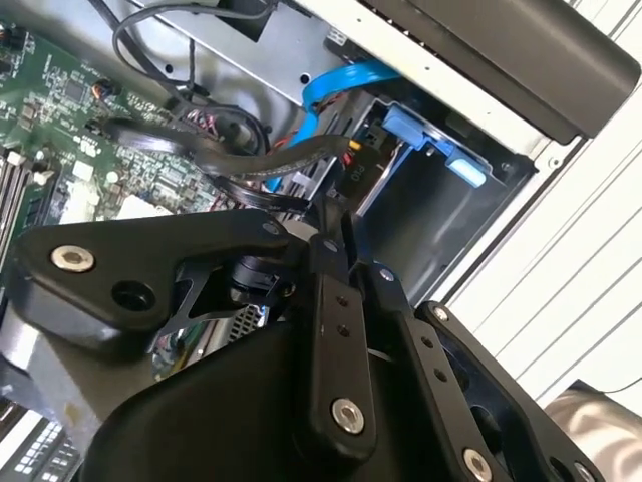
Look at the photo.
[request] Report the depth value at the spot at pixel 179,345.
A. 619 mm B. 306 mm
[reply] B.
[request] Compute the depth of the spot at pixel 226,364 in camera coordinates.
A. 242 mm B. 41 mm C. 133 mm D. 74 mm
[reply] D.
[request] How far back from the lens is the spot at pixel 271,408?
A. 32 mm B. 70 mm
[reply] B.
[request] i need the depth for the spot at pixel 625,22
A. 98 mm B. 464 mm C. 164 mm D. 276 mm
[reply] D.
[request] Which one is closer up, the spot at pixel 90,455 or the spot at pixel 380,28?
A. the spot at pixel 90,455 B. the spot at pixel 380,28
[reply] A.
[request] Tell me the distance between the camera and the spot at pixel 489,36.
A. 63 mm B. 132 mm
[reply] B.
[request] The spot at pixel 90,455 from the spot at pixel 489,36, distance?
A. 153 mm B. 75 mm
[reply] A.
